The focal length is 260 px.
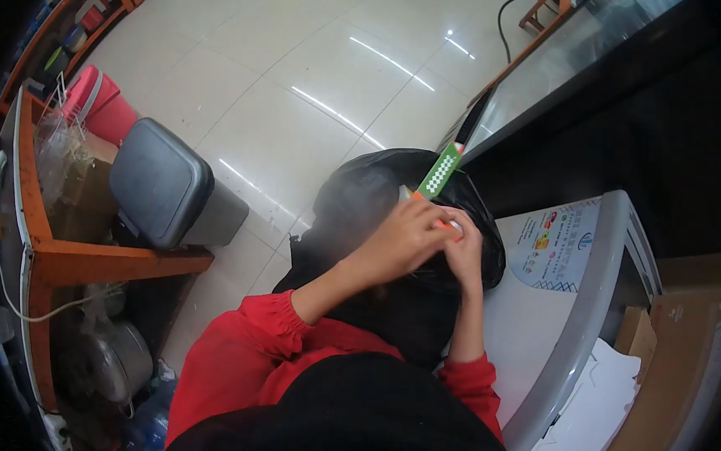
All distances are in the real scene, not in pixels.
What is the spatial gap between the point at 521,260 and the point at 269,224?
86.9cm

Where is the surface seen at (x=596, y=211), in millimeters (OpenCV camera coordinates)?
(449, -25, 335)

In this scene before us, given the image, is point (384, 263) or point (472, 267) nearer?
point (384, 263)

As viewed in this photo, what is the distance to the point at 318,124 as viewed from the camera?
1.015 m

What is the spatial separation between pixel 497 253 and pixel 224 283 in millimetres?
937

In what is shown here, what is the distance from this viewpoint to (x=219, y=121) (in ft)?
3.225

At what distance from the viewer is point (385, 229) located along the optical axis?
30.6 cm

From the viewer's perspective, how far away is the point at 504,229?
66.1 centimetres

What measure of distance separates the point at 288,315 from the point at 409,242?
0.175 meters

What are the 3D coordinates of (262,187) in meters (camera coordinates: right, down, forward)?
(-0.399, -0.151, 0.984)

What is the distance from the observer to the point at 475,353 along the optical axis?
1.102 ft

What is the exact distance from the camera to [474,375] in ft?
1.070

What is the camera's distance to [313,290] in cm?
30.9

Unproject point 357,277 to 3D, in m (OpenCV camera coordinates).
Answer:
(-0.004, 0.061, 0.297)

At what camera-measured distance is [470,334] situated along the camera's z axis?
0.340 m

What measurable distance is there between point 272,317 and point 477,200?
498 mm

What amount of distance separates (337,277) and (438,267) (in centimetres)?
24.6

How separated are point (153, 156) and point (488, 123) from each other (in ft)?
3.087

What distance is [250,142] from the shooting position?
3.235 feet
